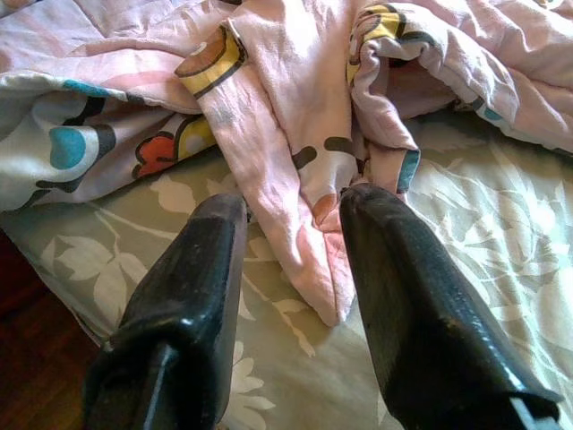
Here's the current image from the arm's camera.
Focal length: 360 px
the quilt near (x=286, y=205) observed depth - 231 mm
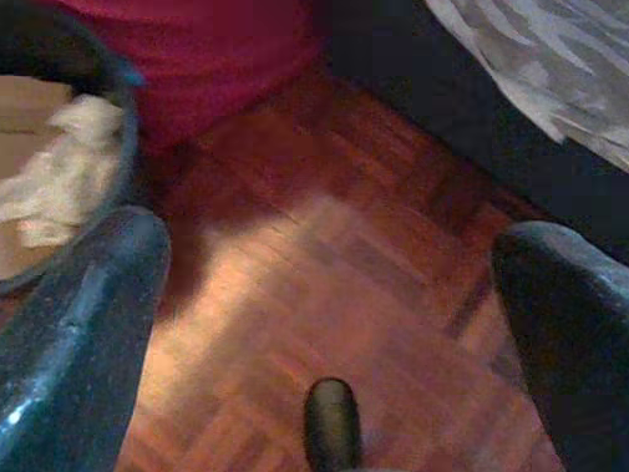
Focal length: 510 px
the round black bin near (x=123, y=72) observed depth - 531 mm
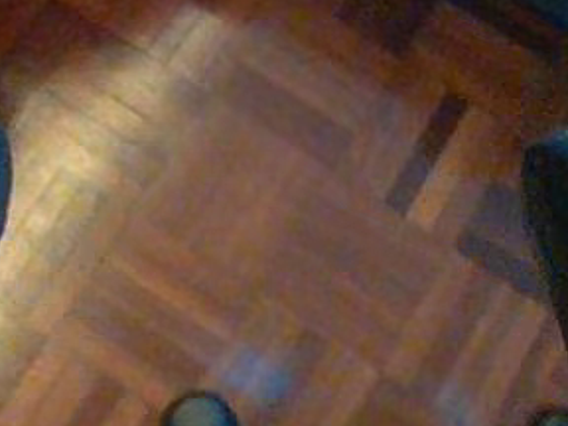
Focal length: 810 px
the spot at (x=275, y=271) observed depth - 696 mm
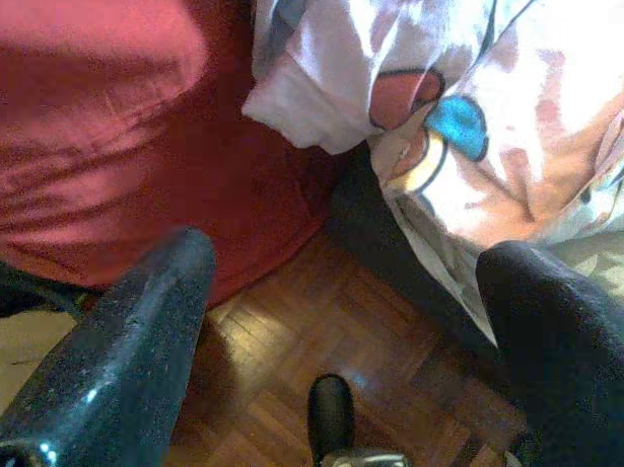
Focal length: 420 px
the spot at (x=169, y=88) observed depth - 264 mm
